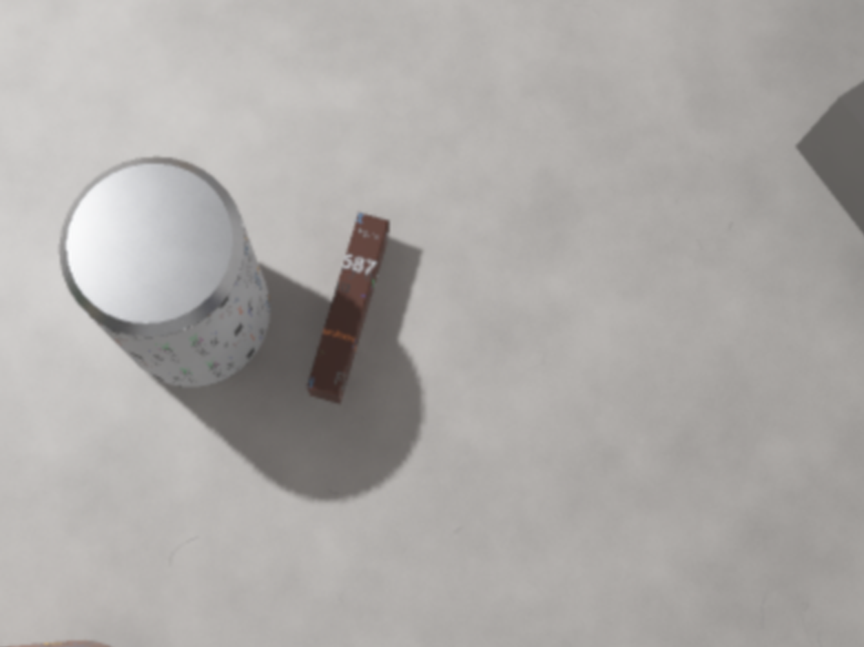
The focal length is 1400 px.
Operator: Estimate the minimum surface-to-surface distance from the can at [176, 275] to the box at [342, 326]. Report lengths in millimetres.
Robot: 25 millimeters
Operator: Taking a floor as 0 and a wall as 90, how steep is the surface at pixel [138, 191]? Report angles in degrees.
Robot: 0°
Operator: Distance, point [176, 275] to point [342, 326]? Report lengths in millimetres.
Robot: 109 millimeters
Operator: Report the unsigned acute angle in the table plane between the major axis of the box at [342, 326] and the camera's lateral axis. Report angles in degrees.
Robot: 75°
